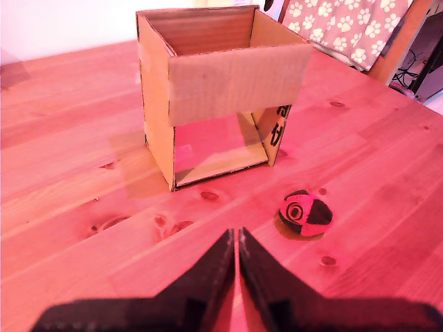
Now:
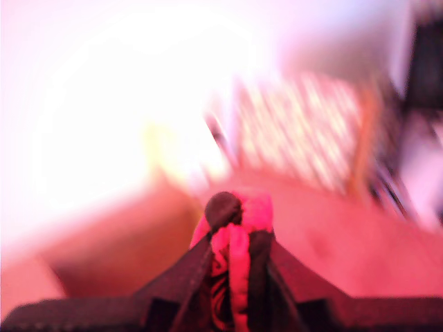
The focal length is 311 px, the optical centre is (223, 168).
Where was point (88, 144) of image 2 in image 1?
out of view
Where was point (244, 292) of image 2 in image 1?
moved
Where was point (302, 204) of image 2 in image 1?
[325, 67]
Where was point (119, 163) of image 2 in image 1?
out of view
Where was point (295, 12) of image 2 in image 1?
out of view
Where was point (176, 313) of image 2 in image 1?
on the gripper
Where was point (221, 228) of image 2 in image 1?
moved
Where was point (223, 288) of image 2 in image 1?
on the gripper
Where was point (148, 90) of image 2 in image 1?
out of view
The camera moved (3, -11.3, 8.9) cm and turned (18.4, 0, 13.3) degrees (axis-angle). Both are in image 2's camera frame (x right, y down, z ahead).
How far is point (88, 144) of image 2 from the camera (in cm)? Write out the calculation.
Same point in image 1: out of view, so can't triangulate
Depth by eye ≈ 59.5 cm
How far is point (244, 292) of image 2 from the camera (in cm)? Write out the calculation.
Same point in image 1: it moved, so can't triangulate
Depth by eye ≈ 8.9 cm
